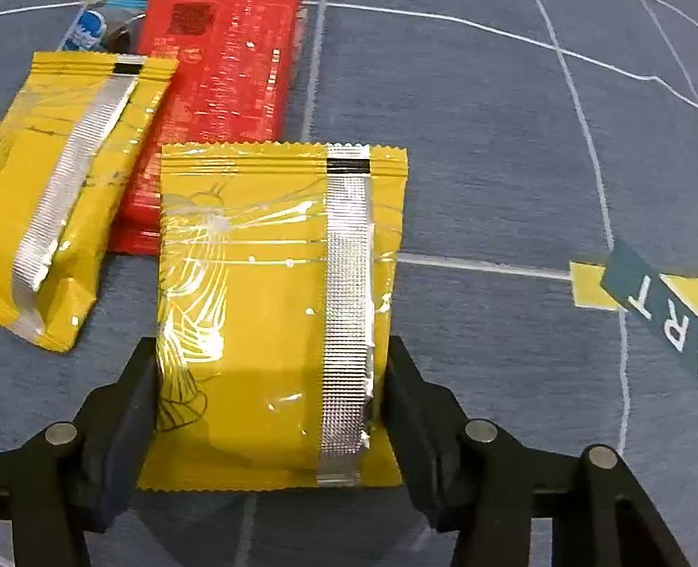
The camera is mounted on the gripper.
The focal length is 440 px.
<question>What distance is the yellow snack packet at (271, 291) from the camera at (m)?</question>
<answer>approximately 0.111 m</answer>
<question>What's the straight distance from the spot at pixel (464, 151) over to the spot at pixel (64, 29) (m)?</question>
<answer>approximately 0.198 m</answer>
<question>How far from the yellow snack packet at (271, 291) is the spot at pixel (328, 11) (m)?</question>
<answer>approximately 0.143 m</answer>
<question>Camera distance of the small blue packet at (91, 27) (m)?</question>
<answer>approximately 0.128 m</answer>
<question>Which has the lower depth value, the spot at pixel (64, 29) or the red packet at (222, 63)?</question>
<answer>the red packet at (222, 63)</answer>
